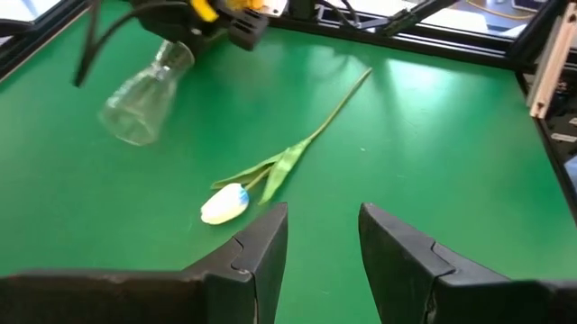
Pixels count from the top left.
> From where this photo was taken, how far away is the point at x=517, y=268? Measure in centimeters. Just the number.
29.5
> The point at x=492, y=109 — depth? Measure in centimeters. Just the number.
43.7
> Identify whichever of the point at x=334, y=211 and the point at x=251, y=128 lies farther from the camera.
point at x=251, y=128
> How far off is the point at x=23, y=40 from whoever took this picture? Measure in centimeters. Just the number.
41.7
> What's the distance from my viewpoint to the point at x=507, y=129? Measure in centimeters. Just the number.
41.5
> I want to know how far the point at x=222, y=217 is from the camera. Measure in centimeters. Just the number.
28.4
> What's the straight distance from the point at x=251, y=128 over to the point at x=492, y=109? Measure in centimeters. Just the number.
36.2
